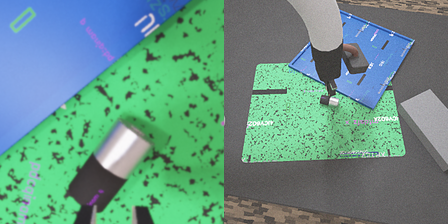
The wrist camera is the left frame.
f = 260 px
The battery near (111, 164) is at a depth of 5.4 inches.
Taking depth into account, pixel (202, 124) and the battery near (111, 164) are 2.4 inches apart.
The camera is separated from pixel (119, 83) by 6.1 inches.
The z-distance from the camera to pixel (92, 69) is 5.7 inches.
The distance between the lens and pixel (219, 132) is 6.2 inches.
Pixel (2, 133) appears at a camera distance of 6.3 inches.
In this image, the depth of pixel (143, 195) is roughly 6.5 inches.
Pixel (143, 195) and pixel (92, 69) are 3.3 inches apart.
